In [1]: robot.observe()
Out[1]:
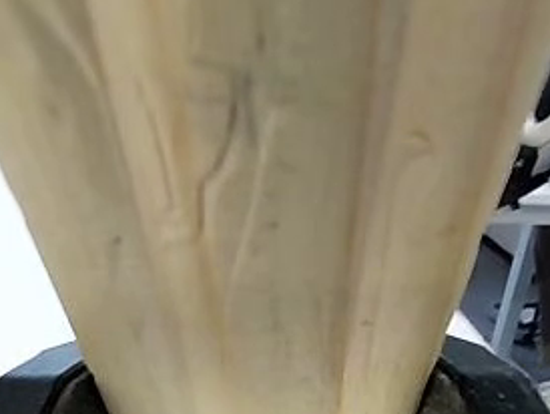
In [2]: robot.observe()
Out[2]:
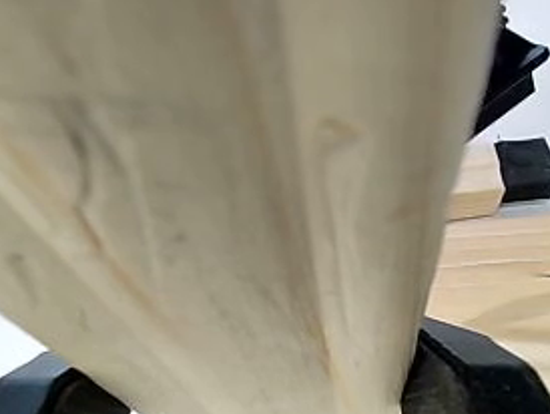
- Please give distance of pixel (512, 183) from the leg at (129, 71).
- 28.3 cm.
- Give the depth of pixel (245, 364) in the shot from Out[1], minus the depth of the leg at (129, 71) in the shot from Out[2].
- 2.5 cm.
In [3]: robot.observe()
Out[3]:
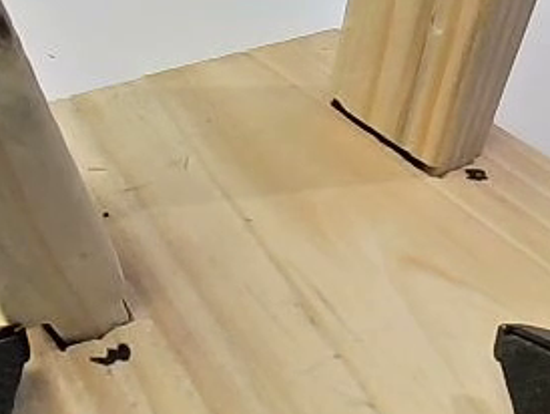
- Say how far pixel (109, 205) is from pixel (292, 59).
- 9.7 cm.
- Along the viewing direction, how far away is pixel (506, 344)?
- 9.4 cm.
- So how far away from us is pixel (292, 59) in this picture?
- 20.8 cm.
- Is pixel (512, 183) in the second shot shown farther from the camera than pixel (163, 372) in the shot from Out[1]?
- Yes.
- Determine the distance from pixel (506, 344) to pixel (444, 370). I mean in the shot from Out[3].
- 1.8 cm.
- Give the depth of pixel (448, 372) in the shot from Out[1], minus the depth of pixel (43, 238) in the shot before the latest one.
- 2.3 cm.
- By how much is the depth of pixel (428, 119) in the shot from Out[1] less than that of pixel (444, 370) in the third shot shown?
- 5.7 cm.
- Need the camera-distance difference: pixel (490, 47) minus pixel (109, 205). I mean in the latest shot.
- 2.3 cm.
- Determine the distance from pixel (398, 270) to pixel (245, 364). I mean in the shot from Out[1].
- 2.0 cm.
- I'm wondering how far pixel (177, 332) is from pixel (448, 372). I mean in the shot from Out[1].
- 3.5 cm.
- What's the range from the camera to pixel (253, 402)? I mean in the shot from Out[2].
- 7.7 cm.
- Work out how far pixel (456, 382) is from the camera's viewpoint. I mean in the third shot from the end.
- 7.3 cm.
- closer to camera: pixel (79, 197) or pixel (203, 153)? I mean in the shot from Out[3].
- Pixel (79, 197).
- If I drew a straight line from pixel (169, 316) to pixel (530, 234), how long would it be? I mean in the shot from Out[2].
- 23.7 cm.
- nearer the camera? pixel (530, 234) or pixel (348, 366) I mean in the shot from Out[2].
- Pixel (348, 366).
